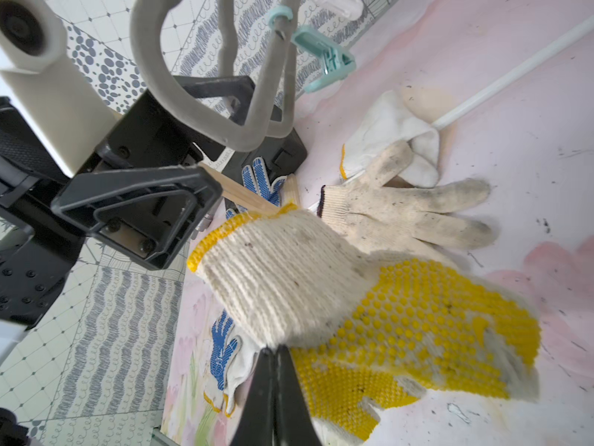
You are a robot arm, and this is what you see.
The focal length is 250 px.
Between point column 537, row 208 and point column 29, row 183, the one that lies farther from the camera is point column 537, row 208.
Between point column 240, row 265 and point column 535, row 232, the one that lies farther from the camera is point column 535, row 232.
Between point column 536, row 349 and point column 550, row 120, the one that lies farther from the camera is point column 550, row 120.
